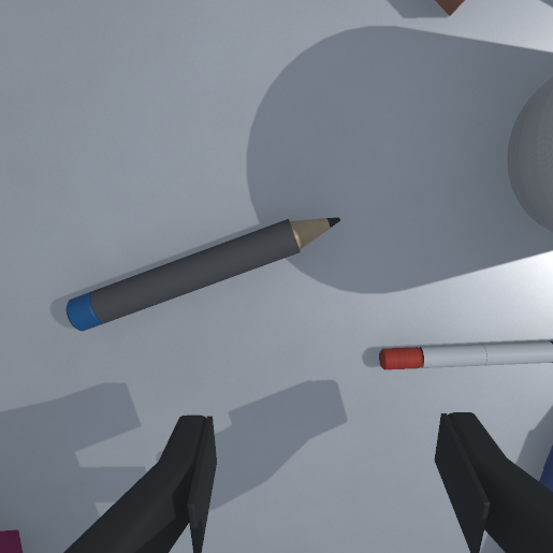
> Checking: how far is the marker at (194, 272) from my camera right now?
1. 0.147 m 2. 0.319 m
1.
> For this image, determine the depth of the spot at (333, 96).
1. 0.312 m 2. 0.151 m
2.
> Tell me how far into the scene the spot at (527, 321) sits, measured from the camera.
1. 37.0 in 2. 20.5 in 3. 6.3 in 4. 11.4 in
3.
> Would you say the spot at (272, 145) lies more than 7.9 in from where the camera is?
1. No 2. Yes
1.
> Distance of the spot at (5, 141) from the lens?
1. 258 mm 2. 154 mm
2.
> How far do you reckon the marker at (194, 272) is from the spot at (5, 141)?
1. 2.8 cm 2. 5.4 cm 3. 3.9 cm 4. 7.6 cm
4.
